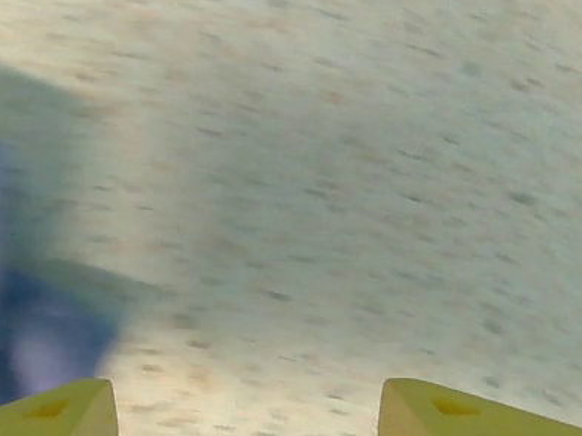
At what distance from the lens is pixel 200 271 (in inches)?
6.27

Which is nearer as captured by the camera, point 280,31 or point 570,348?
point 280,31

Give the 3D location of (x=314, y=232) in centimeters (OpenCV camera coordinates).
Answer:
(0.7, 0.4, 17.3)

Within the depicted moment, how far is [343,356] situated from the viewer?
0.570ft

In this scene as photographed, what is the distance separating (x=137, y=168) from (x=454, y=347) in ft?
0.367

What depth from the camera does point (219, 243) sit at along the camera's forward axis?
0.530ft

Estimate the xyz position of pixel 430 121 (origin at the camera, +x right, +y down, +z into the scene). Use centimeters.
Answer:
(4.4, -3.1, 19.0)

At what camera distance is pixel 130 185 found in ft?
0.503

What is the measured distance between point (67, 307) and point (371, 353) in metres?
0.088

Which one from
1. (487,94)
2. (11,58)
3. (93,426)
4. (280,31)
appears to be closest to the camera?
(93,426)

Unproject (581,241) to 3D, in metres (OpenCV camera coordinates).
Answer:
(0.099, 0.008, 0.210)

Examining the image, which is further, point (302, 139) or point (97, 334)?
point (302, 139)

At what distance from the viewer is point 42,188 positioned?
0.145 meters

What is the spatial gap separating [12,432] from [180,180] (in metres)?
0.095

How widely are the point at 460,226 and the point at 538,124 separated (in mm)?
49

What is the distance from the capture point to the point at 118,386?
15.0 cm

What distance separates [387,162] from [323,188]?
23 mm

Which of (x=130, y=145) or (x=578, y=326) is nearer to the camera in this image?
(x=130, y=145)

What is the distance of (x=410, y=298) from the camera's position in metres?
0.183

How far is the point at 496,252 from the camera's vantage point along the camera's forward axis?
19.6cm

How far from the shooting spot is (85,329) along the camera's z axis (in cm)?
14.5

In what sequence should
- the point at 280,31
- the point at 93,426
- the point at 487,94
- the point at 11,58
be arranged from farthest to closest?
the point at 487,94, the point at 280,31, the point at 11,58, the point at 93,426

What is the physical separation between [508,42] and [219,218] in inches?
4.70
